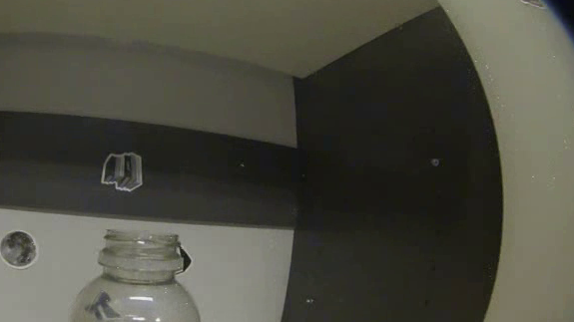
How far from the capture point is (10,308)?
18.4 cm

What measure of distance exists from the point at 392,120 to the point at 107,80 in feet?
0.93

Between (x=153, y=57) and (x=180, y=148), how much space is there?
121 mm

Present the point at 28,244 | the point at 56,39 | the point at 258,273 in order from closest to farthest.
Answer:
the point at 28,244 → the point at 56,39 → the point at 258,273

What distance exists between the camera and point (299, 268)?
36.4 centimetres

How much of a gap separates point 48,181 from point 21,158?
1.53 inches

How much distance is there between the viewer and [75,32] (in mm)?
266

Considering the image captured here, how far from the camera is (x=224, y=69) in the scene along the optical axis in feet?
1.19

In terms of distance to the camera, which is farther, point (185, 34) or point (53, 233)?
point (185, 34)

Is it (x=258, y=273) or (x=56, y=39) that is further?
(x=258, y=273)

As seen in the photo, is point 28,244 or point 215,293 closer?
point 28,244

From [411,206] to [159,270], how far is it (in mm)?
218

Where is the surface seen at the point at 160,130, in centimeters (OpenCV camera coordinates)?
(-12.5, -3.8, 30.4)

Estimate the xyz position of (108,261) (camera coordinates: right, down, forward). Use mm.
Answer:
(-68, 45, 104)

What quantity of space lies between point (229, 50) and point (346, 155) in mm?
184

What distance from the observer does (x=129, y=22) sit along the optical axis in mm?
275

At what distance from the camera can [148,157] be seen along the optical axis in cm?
29.2

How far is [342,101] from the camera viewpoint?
1.168 ft

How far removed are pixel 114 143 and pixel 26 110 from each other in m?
0.10

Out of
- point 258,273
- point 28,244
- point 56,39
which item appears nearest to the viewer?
point 28,244

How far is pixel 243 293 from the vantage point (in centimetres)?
33.5

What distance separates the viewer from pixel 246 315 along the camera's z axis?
0.33m

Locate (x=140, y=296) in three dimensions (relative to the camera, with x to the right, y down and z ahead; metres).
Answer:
(-0.053, 0.059, 0.101)
